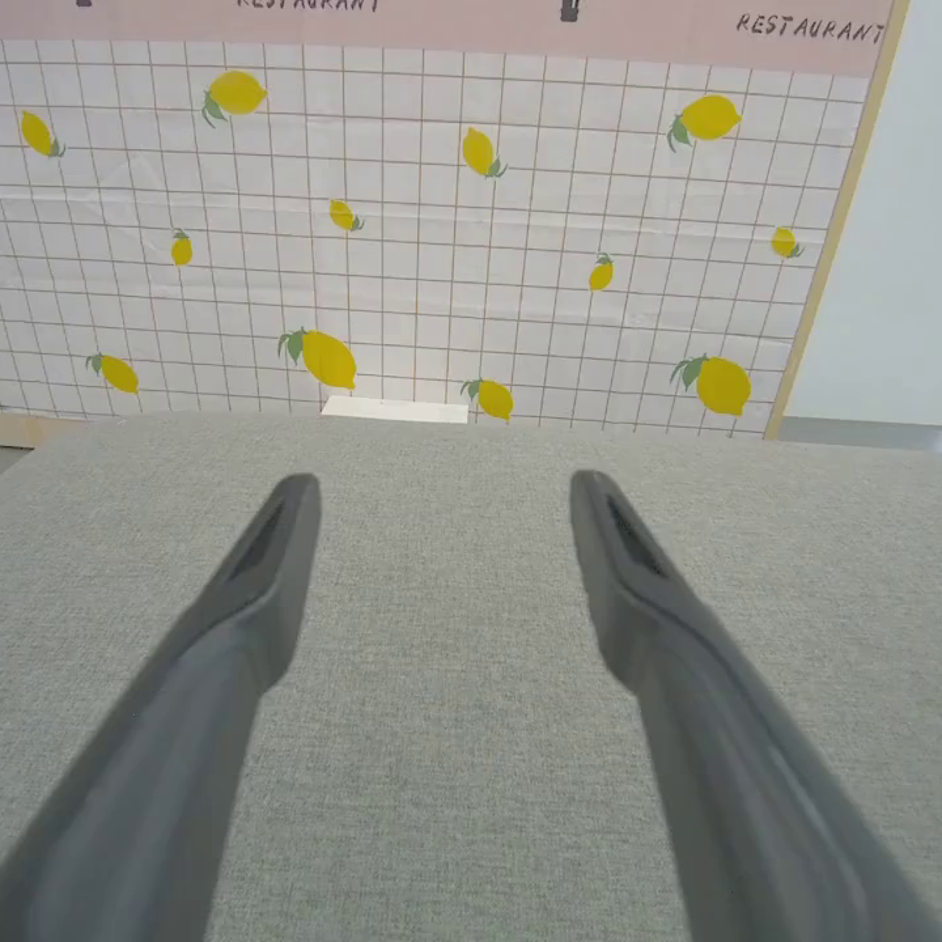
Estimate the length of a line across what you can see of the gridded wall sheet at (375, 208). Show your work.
Real size ≈ 45.6 cm
Endpoints: (370, 396), (381, 49)
Apparent size = √((381 - 370)² + (396 - 49)²) = 347 px
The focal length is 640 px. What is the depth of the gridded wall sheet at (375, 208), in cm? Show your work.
Depth = focal length · real size / apparent size = 640 · 45.6 / 347 = 84.1 cm
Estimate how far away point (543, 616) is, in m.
0.279
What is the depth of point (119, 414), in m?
1.029
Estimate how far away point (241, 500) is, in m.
0.362
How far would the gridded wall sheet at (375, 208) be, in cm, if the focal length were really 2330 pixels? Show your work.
Depth = focal length · real size / apparent size = 2330 · 45.6 / 347 = 306.2 cm
